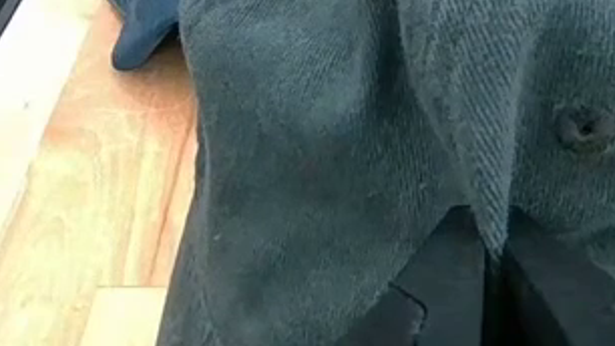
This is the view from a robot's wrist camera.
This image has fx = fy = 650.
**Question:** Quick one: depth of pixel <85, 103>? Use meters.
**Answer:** 0.360

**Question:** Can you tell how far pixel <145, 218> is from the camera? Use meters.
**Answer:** 0.315

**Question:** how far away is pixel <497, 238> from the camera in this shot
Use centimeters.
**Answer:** 8.7

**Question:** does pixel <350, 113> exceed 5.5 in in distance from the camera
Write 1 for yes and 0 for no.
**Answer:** 0

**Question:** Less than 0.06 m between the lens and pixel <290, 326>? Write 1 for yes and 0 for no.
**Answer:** 0

